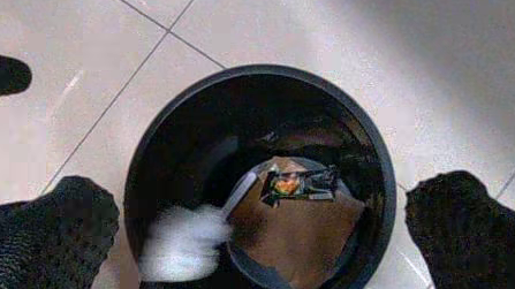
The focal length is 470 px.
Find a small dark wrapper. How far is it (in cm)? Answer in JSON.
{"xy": [313, 184], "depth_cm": 58.7}
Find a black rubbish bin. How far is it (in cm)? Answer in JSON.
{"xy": [247, 115], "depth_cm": 52.7}
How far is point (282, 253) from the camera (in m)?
0.598
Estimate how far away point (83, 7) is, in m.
0.827
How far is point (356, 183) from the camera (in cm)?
55.1
